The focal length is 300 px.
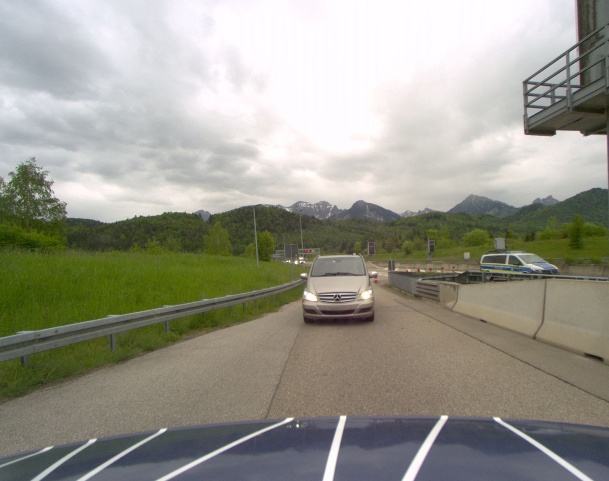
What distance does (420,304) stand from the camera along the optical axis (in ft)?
36.4

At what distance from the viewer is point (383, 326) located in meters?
7.45

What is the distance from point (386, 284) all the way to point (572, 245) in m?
41.8

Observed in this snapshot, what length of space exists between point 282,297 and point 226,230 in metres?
51.1

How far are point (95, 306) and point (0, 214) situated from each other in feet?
116

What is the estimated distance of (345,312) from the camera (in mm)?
7021

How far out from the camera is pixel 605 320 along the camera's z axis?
3.72 m

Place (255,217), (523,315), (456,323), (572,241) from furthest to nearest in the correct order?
(572,241) > (255,217) > (456,323) > (523,315)

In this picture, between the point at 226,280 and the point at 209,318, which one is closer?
the point at 209,318

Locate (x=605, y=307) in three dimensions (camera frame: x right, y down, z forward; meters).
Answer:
(4.42, 0.97, 3.76)

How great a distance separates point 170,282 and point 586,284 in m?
14.1

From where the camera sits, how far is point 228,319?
9.24 m

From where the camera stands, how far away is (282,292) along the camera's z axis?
13789mm

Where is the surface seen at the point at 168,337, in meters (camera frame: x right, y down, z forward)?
(-3.03, 2.23, 7.15)

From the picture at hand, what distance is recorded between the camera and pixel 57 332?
22.5ft

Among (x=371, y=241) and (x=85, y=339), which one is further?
(x=371, y=241)

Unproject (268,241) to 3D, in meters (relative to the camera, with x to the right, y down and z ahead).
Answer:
(-6.17, 0.33, 57.35)

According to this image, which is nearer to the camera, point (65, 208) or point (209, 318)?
point (209, 318)

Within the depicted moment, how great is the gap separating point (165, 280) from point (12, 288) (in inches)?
185

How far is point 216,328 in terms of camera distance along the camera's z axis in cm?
835

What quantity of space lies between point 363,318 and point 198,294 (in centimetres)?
748

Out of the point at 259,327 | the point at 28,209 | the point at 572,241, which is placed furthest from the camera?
the point at 572,241

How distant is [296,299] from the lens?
1463 centimetres
